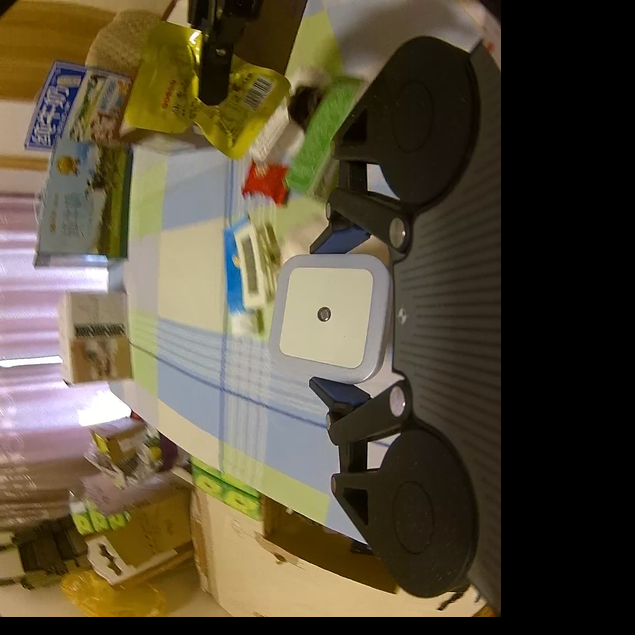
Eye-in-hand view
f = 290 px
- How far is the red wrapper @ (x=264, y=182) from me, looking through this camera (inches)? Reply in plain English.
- The red wrapper @ (x=264, y=182) sits about 11 inches away.
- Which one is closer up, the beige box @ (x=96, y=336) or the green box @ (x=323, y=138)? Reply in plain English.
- Should be the green box.
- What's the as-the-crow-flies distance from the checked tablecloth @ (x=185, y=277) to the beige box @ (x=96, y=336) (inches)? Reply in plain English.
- 10 inches
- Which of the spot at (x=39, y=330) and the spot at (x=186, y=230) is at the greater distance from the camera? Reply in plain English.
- The spot at (x=39, y=330), I'd say.
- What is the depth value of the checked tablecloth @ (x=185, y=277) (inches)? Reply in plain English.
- Around 16 inches.
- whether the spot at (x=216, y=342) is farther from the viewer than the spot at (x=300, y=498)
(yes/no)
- yes
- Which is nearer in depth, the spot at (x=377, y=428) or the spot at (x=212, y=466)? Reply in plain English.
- Should be the spot at (x=377, y=428).
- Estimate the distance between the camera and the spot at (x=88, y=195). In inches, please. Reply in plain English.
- I'd estimate 20 inches.
